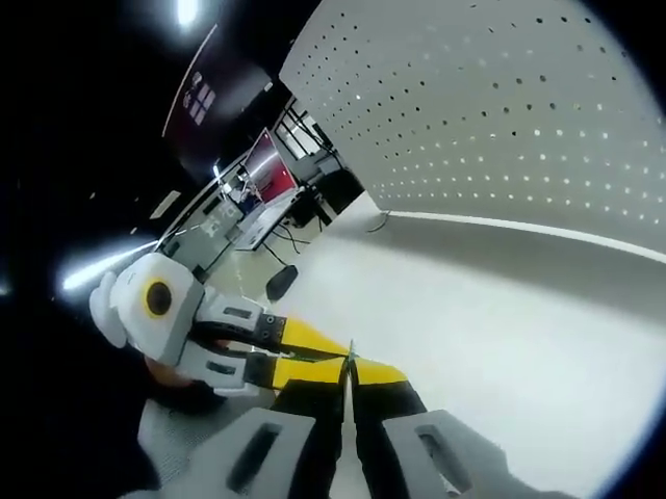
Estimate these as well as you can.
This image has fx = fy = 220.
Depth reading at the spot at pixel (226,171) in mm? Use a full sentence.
The spot at pixel (226,171) appears at a camera distance of 4929 mm.
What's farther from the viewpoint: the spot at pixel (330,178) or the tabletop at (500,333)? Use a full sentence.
Depth comparison of the spot at pixel (330,178) and the tabletop at (500,333): the farther is the spot at pixel (330,178).
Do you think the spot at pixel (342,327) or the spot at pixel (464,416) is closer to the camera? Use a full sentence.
Looking at the spot at pixel (342,327) and the spot at pixel (464,416), the camera sits closer to the spot at pixel (464,416).
